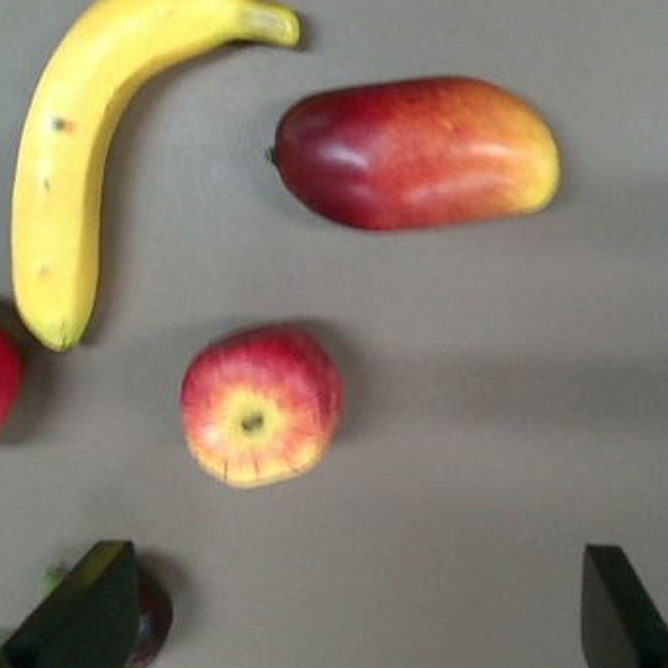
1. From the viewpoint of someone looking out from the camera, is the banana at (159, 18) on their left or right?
left
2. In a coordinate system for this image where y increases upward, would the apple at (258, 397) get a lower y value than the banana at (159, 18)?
yes
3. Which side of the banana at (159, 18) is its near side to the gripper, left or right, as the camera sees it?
right
